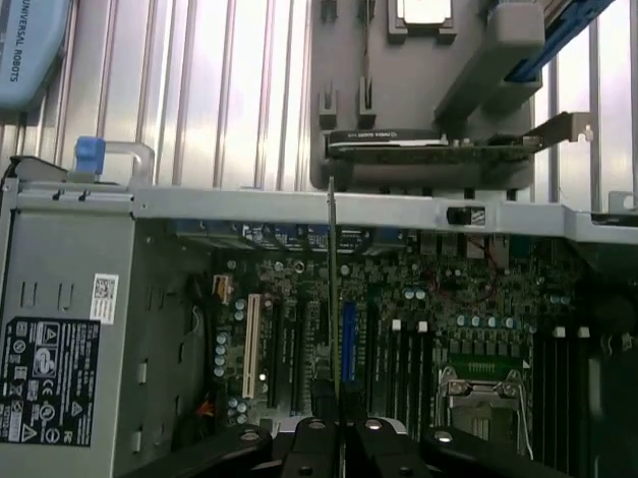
Input: Tell me the distance from the camera to the point at (203, 156). Tell me briefly.
Output: It's 382 mm away.
Input: Is the point at (183, 444) more than 400 mm from where the picture was taken? (yes/no)
Output: No.
Input: The point at (513, 21) — depth? Tell me briefly.
Output: The camera is 243 mm from the point at (513, 21).
Input: What's the depth of the point at (238, 275) in this frame? Tell me briefly.
Output: 355 mm or so.
Input: In terms of depth, which comes first from the camera: the point at (242, 134) or the point at (113, 355)? Tell me briefly.
Output: The point at (113, 355) sits closer.
Input: The point at (188, 212) is how far from the camera? Tell me briefly.
Output: Maybe 207 mm.
Input: Say how far the point at (183, 444) is from the point at (242, 134). Tell me briefly.
Output: Around 268 mm, point to point.
